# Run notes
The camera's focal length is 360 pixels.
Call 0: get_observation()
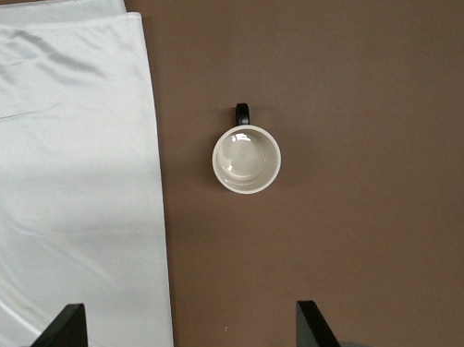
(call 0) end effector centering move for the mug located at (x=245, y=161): right: 62 mm; up: 39 mm
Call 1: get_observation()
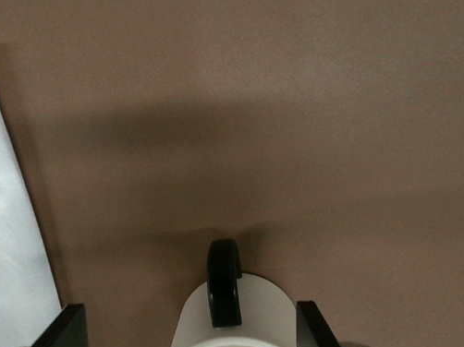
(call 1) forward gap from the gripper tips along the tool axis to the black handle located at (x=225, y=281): 29 mm
